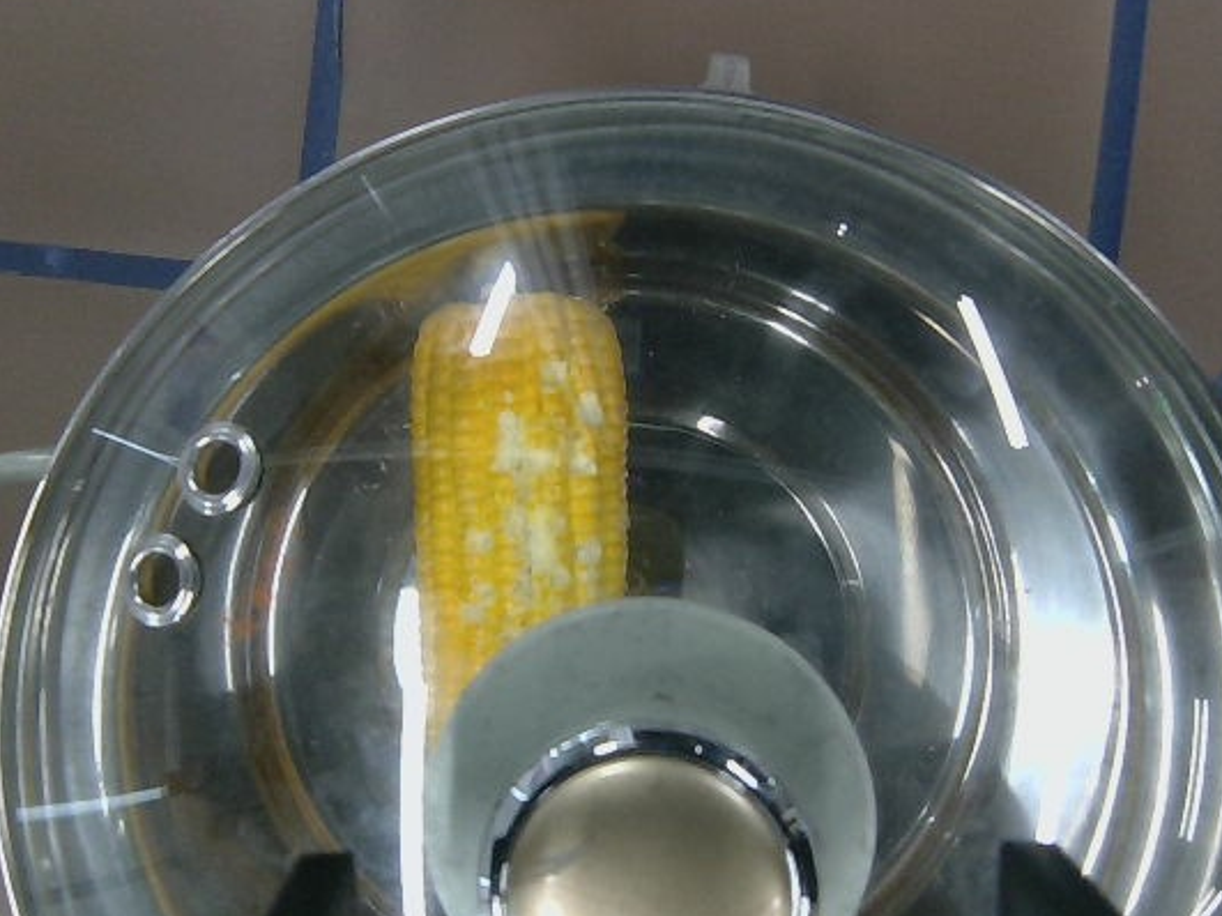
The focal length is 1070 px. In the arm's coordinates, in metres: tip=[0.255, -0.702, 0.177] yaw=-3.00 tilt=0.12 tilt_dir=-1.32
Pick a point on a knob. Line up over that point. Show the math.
Knob: at (652, 852)
Going straight down, the gripper lands at: (670, 871)
Error right in the picture ≈ -0.003 m
Error up in the picture ≈ 0.008 m
Picture right, in the arm's axes = (cos(yaw), sin(yaw)) = (cos(-3.00), sin(-3.00)) = (-0.990, -0.141)
Picture up, in the arm's axes = (-sin(yaw), cos(yaw)) = (0.141, -0.990)
Move = error right × picture right + error up × picture up = -0.003 × (-0.990, -0.141) + 0.008 × (0.141, -0.990) = (0.004, -0.007) m
Goal = tip + move = (0.255, -0.702) + (0.004, -0.007) = (0.259, -0.709) m
Length of the move = √(0.004² + (-0.007)²) = 0.008 m
Lined up to begin with (within 0.02 m)? 0.008 < 0.02, so yes
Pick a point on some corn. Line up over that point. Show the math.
Corn: at (516, 489)
Going straight down, the gripper lands at: (670, 871)
Error right in the picture ≈ -0.027 m
Error up in the picture ≈ 0.058 m
Picture right, in the arm's axes = (cos(yaw), sin(yaw)) = (cos(-3.00), sin(-3.00)) = (-0.990, -0.141)
Picture up, in the arm's axes = (-sin(yaw), cos(yaw)) = (0.141, -0.990)
Move = error right × picture right + error up × picture up = -0.027 × (-0.990, -0.141) + 0.058 × (0.141, -0.990) = (0.035, -0.054) m
Goal = tip + move = (0.255, -0.702) + (0.035, -0.054) = (0.290, -0.756) m
Length of the move = √(0.035² + (-0.054)²) = 0.064 m
Lined up to begin with (within 0.02 m)? 0.064 ≥ 0.02, so no
